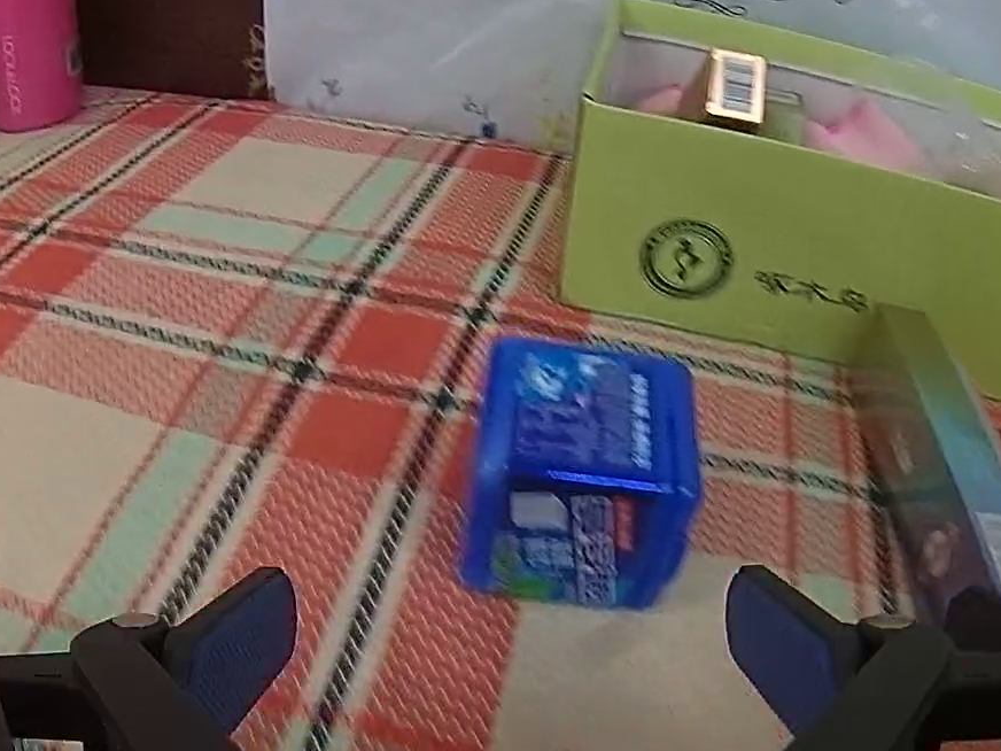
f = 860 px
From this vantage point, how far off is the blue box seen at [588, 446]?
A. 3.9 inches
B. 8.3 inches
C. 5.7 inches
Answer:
B.
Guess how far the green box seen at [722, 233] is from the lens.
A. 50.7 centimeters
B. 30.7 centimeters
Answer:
B.
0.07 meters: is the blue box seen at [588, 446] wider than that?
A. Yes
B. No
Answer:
B.
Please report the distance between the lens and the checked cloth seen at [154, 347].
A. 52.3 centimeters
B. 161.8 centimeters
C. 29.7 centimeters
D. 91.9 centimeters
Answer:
C.
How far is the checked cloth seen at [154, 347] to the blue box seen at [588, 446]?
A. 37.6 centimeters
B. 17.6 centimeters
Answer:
B.
